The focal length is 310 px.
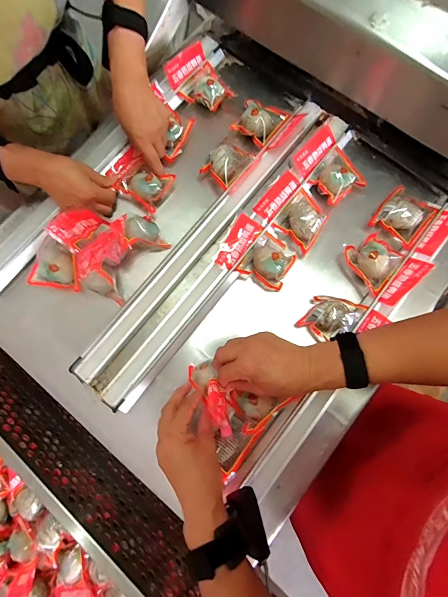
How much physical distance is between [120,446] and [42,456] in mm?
154

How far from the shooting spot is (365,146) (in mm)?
551

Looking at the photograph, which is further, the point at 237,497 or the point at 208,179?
the point at 208,179

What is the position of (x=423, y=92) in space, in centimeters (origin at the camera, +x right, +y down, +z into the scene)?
(28.5, -29.4, 44.0)

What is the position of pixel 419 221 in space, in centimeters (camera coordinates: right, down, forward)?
(30.7, -12.1, 48.4)

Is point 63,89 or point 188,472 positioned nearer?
point 188,472

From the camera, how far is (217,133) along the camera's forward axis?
59.8 centimetres

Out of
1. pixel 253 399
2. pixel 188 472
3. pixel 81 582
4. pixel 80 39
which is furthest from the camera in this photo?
pixel 80 39

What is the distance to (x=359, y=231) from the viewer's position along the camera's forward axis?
523mm

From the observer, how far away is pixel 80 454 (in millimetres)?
595

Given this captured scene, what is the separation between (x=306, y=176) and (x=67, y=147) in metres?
0.434

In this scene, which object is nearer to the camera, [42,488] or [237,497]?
[237,497]

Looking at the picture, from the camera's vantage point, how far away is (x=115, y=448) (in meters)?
0.473

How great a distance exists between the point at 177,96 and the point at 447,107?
0.432 m

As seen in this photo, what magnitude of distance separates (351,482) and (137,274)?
0.495 meters

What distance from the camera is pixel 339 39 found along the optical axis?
1.502 ft

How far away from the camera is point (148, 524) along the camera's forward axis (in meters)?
0.576

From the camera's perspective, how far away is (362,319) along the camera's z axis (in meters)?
0.468

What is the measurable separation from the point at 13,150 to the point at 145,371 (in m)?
0.364

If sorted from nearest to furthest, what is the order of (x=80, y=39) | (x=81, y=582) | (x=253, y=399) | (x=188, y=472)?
(x=188, y=472) → (x=253, y=399) → (x=81, y=582) → (x=80, y=39)

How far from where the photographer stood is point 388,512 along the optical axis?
0.368 meters

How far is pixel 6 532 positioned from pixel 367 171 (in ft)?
2.880

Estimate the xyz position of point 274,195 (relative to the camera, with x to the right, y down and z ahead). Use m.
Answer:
(0.083, -0.168, 0.503)
